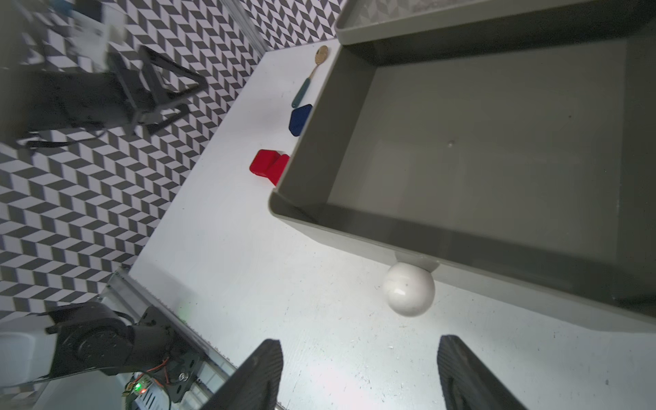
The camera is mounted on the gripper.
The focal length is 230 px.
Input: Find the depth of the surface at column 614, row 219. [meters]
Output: 0.118 meters
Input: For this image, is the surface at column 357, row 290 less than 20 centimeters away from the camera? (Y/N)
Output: N
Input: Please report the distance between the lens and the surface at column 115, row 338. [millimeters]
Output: 294 millimeters
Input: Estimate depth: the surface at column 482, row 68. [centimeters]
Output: 17.4 centimeters
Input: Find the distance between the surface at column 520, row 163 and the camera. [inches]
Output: 5.7 inches
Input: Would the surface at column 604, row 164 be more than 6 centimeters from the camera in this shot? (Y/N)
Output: Y
